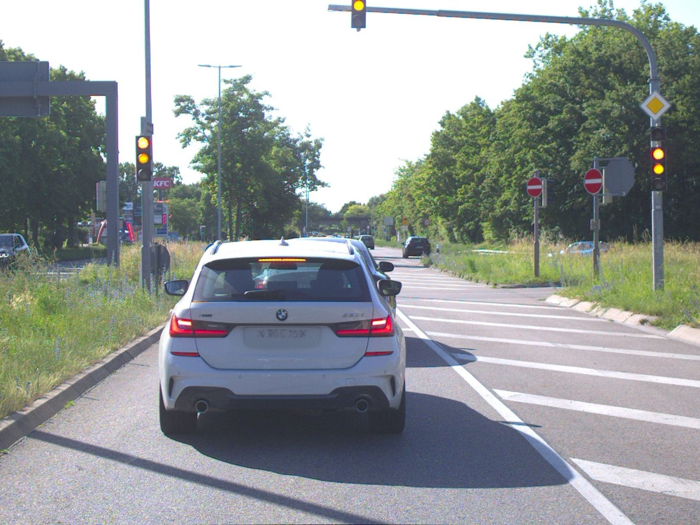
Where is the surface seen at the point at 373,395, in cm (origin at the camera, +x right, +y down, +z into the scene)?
(16, 90, 1022)

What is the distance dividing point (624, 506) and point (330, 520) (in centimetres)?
172

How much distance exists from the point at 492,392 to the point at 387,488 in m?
5.43

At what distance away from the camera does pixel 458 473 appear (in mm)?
9757

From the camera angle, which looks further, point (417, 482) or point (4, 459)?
point (4, 459)

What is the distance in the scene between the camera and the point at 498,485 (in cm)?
923

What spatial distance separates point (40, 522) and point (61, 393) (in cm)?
530

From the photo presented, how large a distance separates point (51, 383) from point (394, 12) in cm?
1570

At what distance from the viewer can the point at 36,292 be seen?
2314 centimetres

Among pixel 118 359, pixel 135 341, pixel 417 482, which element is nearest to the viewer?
pixel 417 482

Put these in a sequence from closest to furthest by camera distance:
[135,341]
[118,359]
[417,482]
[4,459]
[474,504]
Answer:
[474,504]
[417,482]
[4,459]
[118,359]
[135,341]

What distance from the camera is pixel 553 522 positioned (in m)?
8.04

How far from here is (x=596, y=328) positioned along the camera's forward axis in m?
24.8

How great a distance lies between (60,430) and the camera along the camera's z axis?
11517mm

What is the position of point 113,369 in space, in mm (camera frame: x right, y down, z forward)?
(-2484, 1116, 15726)

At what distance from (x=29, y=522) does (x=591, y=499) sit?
3189mm

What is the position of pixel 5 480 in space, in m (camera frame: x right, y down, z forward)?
(-2.12, 1.33, 9.18)

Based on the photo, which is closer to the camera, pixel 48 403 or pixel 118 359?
pixel 48 403

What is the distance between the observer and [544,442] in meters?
11.0

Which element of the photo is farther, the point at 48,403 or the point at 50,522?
the point at 48,403

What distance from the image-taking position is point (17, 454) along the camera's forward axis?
1028 centimetres

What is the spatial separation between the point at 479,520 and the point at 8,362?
6064 millimetres

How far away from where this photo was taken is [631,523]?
7985 millimetres
